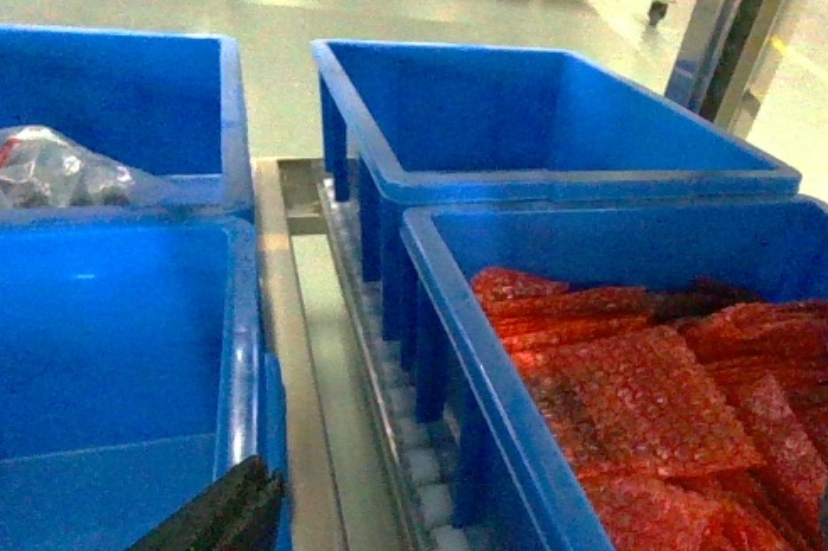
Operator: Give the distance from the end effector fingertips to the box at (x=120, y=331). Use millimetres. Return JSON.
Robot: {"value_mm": 380}
